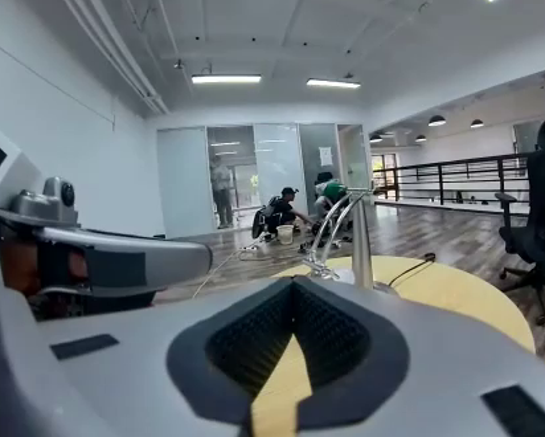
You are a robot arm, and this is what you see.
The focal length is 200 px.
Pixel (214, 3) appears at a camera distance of 1.94 meters.
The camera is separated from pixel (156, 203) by 4.09 meters.
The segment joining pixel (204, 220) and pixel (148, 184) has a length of 1.44 meters.
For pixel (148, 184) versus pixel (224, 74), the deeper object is pixel (148, 184).
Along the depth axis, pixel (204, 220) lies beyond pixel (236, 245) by 0.96 meters.
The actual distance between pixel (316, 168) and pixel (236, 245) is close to 2.81 meters.
